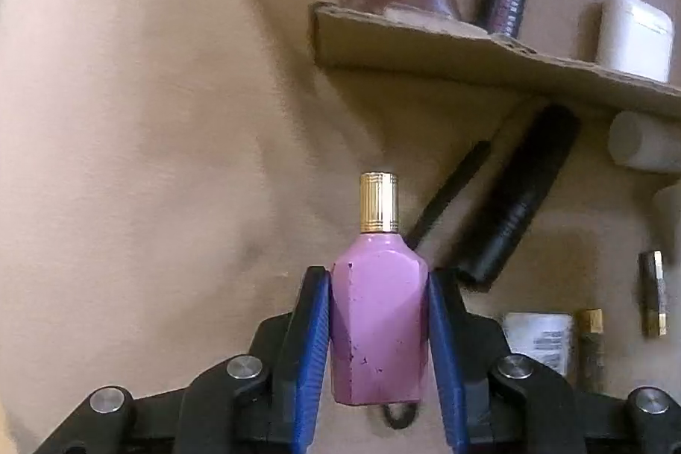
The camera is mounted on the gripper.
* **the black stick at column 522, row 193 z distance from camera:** 17 cm
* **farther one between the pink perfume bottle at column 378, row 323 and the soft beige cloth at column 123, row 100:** The soft beige cloth
